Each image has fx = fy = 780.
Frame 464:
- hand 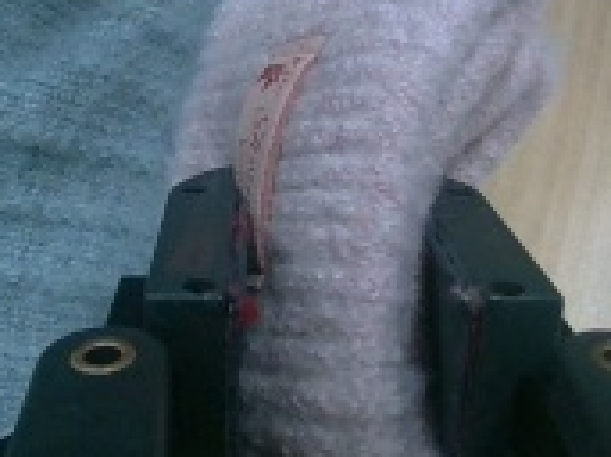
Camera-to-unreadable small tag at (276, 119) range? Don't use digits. Ten centimetres.
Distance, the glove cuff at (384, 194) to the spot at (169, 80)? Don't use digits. Six centimetres.
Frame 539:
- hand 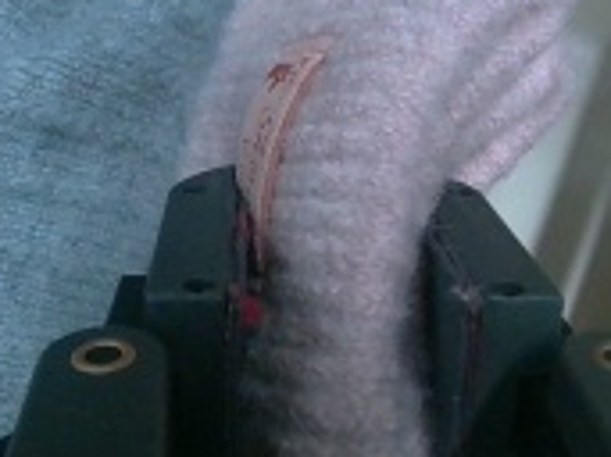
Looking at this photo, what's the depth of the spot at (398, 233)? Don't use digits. Nine centimetres.
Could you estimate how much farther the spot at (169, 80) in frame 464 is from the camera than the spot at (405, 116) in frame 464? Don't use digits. Four centimetres.
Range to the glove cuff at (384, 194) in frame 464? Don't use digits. Nine centimetres.
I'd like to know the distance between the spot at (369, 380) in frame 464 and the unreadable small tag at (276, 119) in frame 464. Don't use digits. Three centimetres.
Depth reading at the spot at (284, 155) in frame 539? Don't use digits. Ten centimetres.
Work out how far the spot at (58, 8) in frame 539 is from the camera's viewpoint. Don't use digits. Thirteen centimetres.
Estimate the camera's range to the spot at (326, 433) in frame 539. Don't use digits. Nine centimetres.
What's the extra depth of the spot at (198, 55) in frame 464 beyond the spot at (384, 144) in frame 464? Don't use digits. Four centimetres.
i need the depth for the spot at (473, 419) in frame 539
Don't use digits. Eight centimetres.
